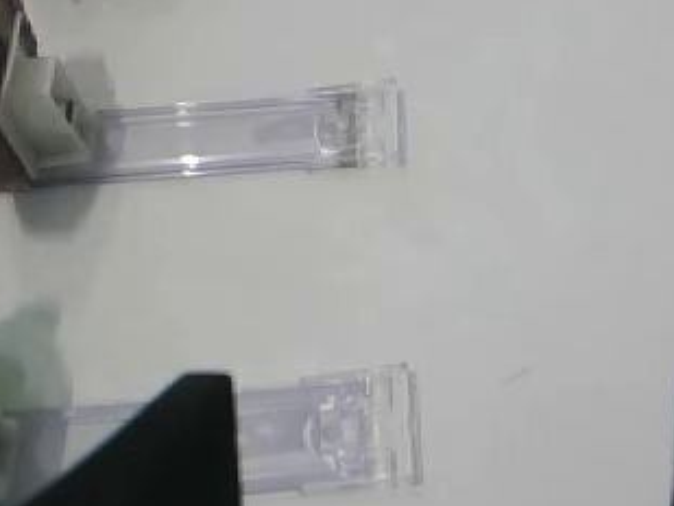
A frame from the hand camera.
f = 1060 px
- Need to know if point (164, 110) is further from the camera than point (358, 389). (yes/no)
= Yes.
